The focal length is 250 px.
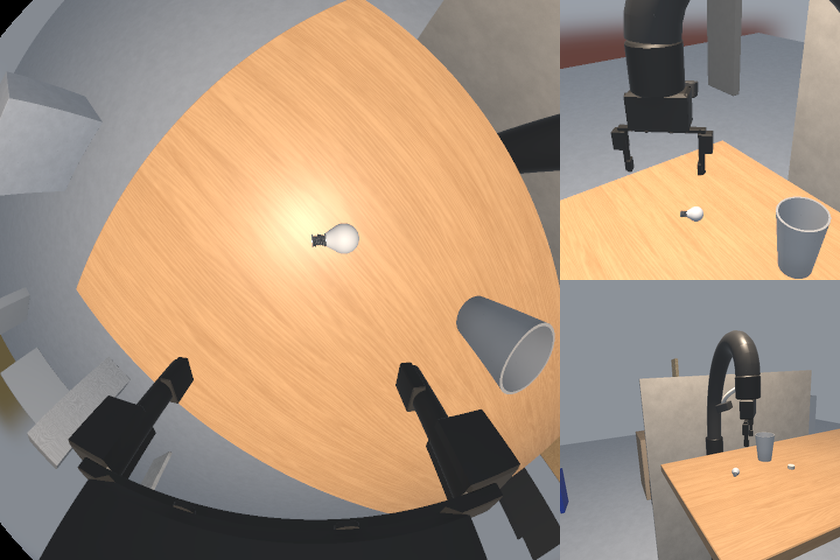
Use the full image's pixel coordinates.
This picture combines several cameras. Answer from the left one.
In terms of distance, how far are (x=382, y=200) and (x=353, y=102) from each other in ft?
0.322

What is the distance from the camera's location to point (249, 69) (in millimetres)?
178

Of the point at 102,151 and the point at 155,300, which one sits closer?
the point at 155,300

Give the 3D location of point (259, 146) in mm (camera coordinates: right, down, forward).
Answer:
(-21, -120, 200)

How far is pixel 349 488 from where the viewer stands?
326mm

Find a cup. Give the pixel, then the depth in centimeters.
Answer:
[500, 339], 13.6 centimeters

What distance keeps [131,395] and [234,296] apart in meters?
2.048

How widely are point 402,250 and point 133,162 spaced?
1464 mm

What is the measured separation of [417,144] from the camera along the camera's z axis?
17.8 cm

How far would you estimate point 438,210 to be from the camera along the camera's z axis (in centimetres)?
19.1

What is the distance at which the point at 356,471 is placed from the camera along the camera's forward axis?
12.07 inches

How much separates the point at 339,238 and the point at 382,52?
20.5 centimetres

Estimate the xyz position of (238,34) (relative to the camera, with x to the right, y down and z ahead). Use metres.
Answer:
(-0.285, -1.326, 0.847)

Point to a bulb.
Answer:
(339, 238)

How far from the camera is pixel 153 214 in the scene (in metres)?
0.231

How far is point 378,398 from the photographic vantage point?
0.256 meters

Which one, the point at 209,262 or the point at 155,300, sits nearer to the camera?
the point at 209,262

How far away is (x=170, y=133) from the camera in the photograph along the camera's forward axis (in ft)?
0.673

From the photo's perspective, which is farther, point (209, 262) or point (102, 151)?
point (102, 151)
